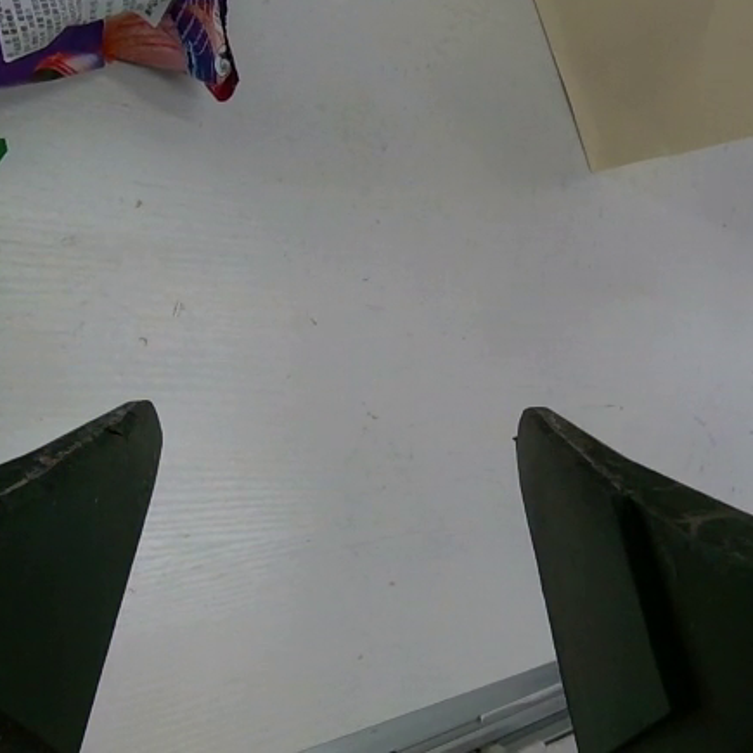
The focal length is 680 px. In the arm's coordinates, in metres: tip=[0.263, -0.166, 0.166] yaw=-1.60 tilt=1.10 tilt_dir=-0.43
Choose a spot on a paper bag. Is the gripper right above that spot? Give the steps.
Paper bag: at (696, 33)
Going straight down, the gripper lands at: (116, 411)
Offset right in the image ≈ 0.261 m
Offset up in the image ≈ 0.198 m
Image right, in the arm's axes = (cos(yaw), sin(yaw)) = (cos(-1.60), sin(-1.60)) = (-0.029, -1.000)
Image up, in the arm's axes = (-sin(yaw), cos(yaw)) = (1.000, -0.029)
Move = offset right × image right + offset up × image up = 0.261 × (-0.029, -1.000) + 0.198 × (1.000, -0.029) = (0.190, -0.267) m
Target = tip + move = (0.263, -0.166) + (0.190, -0.267) = (0.453, -0.433) m
Length of the move = √(0.190² + (-0.267)²) = 0.328 m
Lined up (within 0.02 m)? 0.328 ≥ 0.02, so no
